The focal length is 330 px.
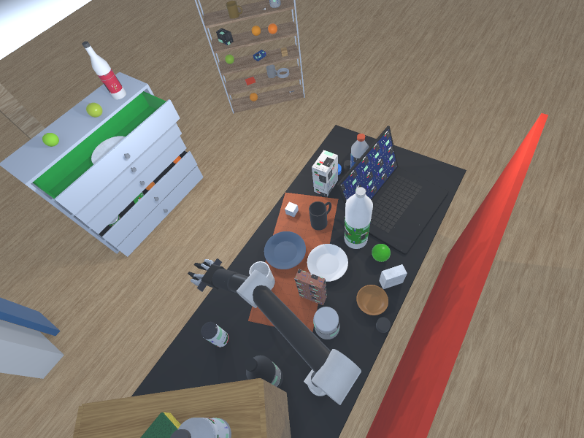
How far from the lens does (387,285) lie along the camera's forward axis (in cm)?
114.2

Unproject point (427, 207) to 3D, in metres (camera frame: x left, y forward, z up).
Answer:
(-0.529, 1.299, 0.044)

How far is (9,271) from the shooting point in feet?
7.421

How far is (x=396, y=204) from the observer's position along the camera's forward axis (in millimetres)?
1324

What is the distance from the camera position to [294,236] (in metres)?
1.295

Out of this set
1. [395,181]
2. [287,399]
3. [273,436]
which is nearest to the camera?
[273,436]

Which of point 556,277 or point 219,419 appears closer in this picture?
point 219,419

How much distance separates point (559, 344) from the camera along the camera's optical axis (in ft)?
5.423

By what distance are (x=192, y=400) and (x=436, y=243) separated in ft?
5.620

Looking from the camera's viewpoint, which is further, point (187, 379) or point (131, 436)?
point (187, 379)

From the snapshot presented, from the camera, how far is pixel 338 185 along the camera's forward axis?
45.80 inches

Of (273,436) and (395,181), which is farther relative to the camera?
(395,181)

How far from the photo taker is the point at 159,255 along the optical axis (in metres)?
2.190

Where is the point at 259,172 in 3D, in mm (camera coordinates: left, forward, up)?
(240, 2457, 343)

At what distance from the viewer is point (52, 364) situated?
1869 millimetres

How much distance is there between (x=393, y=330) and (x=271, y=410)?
47.25 inches

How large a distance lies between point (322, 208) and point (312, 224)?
75 mm

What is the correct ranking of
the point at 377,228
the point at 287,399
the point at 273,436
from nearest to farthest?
the point at 273,436, the point at 287,399, the point at 377,228

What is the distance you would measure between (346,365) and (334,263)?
28.31 inches

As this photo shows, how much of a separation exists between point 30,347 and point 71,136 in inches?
43.47

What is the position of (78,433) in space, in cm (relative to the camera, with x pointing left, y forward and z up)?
(44.6, 69.4, -44.8)

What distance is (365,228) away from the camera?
113.7 cm

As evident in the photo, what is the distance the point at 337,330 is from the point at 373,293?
0.197 meters
